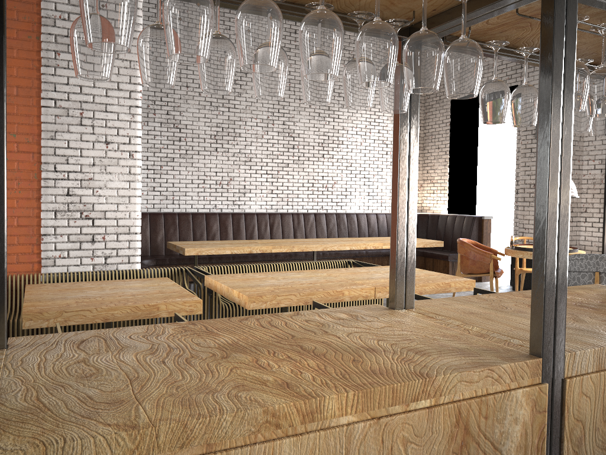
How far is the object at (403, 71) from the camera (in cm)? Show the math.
Opposite edges: (399, 18), (392, 114)
Actual size ≈ 29.1 cm
Apparent size = √((399 − 392)² + (114 − 18)²) = 96 px
Focal length ≈ 520 px
Distance = focal length × actual size ÷ apparent size = 520 × 29.1 ÷ 96 = 157.6 cm
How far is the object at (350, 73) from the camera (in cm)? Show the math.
Opposite edges: (359, 11), (358, 109)
Actual size ≈ 28.8 cm
Apparent size = √((359 − 358)² + (109 − 11)²) = 98 px
Distance = focal length × actual size ÷ apparent size = 520 × 28.8 ÷ 98 = 152.8 cm
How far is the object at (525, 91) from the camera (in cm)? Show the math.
Opposite edges: (525, 47), (523, 126)
Actual size ≈ 27.9 cm
Apparent size = √((525 − 523)² + (126 − 47)²) = 79 px
Distance = focal length × actual size ÷ apparent size = 520 × 27.9 ÷ 79 = 183.6 cm
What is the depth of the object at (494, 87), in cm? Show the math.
Opposite edges: (495, 40), (494, 124)
Actual size ≈ 28.4 cm
Apparent size = √((495 − 494)² + (124 − 40)²) = 84 px
Distance = focal length × actual size ÷ apparent size = 520 × 28.4 ÷ 84 = 175.8 cm
